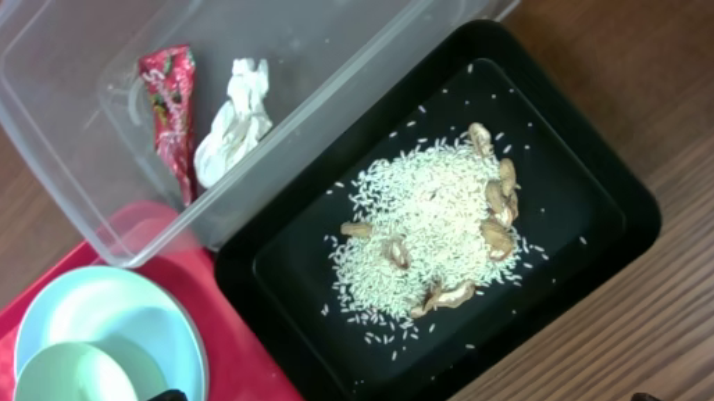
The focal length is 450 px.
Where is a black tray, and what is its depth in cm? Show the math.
Location: (588, 210)
Endpoints: (286, 371), (579, 115)
Span in pixels = √((579 - 286)² + (371 - 115)²) = 389 px
True span ≈ 27.1 cm
Distance from the camera = focal length · true span / span in pixels = 450 · 27.1 / 389 = 31.3 cm
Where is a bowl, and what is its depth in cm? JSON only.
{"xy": [100, 307], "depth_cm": 38.9}
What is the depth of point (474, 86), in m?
0.326
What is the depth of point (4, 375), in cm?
41.7
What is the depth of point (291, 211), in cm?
34.7
